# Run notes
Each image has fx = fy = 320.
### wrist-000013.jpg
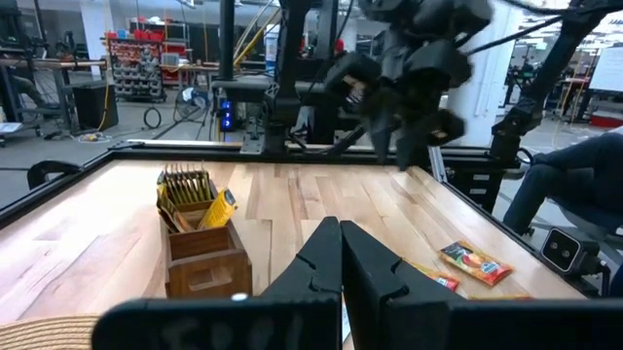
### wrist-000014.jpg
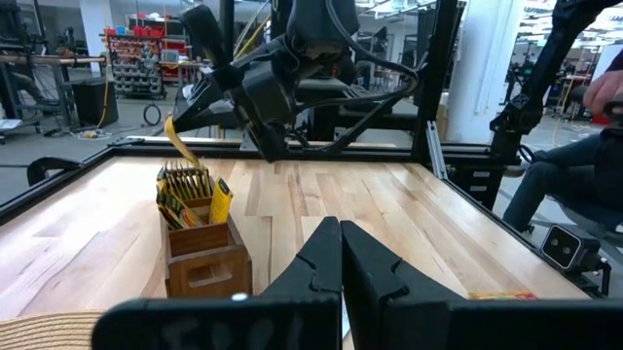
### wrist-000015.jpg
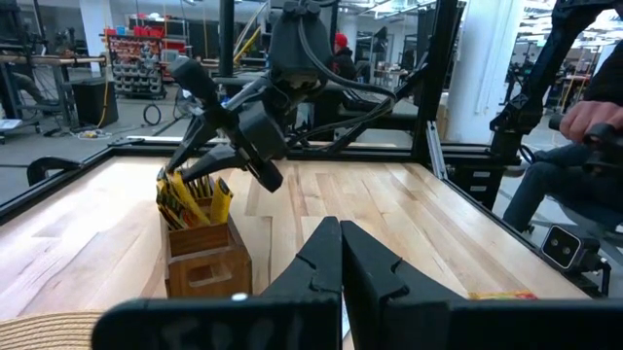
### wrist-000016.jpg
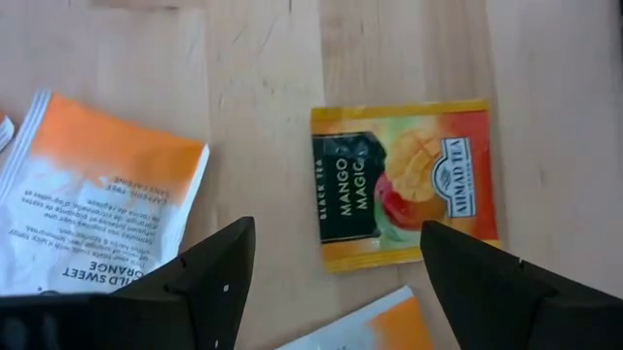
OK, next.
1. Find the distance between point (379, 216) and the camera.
The distance between the camera and point (379, 216) comes out to 13.1 cm.
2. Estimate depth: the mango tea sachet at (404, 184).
From the lens, the mango tea sachet at (404, 184) is about 13.2 cm away.
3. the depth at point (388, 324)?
The depth of point (388, 324) is 13.1 cm.
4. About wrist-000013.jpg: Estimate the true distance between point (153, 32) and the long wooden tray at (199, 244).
Between point (153, 32) and the long wooden tray at (199, 244), the distance is 470.2 cm.
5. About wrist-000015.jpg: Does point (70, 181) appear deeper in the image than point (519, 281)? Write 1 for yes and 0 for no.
1
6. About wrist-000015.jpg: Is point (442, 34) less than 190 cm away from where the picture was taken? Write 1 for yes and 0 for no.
1
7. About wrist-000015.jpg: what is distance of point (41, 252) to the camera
The depth of point (41, 252) is 42.2 cm.
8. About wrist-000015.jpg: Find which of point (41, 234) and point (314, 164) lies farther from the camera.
Comparing point (41, 234) with point (314, 164), the object at greater depth is point (314, 164).
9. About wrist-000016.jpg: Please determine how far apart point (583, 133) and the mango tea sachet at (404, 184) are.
The estimated distance from the mango tea sachet at (404, 184) to point (583, 133) is 9.3 cm.
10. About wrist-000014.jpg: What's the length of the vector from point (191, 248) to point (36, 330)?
The real-world distance between point (191, 248) and point (36, 330) is approximately 15.1 cm.
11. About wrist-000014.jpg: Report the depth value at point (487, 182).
Point (487, 182) is at a depth of 119.4 cm.
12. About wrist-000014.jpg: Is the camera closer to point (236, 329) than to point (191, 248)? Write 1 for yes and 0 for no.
1
